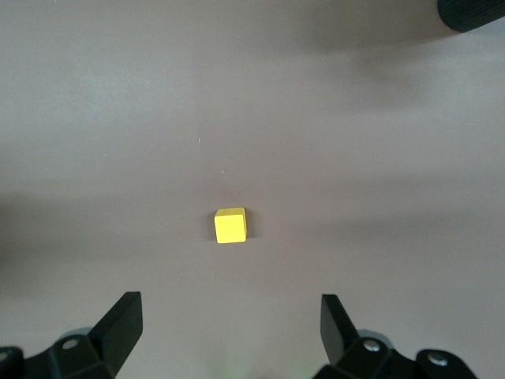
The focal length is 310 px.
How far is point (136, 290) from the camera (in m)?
0.60
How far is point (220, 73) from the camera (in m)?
0.51
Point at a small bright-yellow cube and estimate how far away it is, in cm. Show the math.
Pixel: (229, 219)
Edge pixels: (215, 226), (245, 224)
Size in the image = √((245 - 215)² + (226 - 224)²) = 30 px
True size ≈ 5.1 cm
Distance = focal length · true size / size in the image = 310 · 5.1 / 30 = 52.7 cm
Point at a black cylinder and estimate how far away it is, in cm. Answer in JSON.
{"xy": [463, 16], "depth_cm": 43.7}
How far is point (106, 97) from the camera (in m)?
0.52
